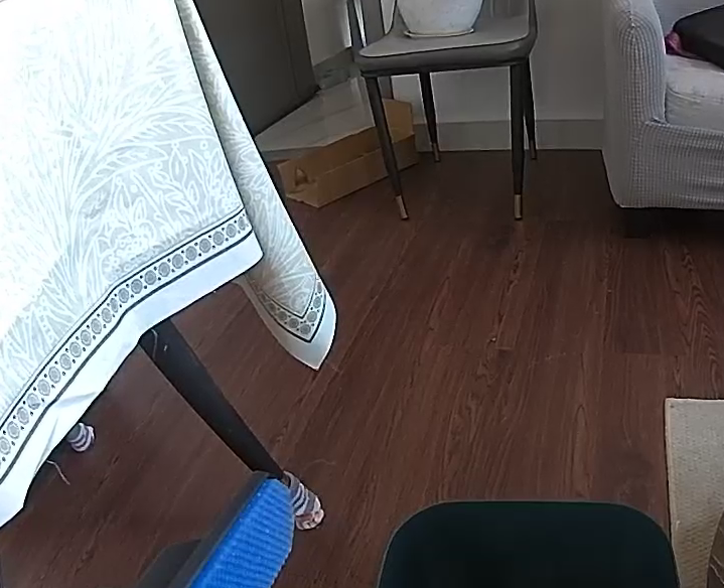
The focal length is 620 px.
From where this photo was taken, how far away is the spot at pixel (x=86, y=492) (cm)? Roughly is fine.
99 cm
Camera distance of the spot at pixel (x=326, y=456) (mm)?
948 mm
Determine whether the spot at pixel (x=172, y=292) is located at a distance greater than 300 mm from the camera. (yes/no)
yes
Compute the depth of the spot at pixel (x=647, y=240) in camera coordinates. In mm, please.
1261 mm
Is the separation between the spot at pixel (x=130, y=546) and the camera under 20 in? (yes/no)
no
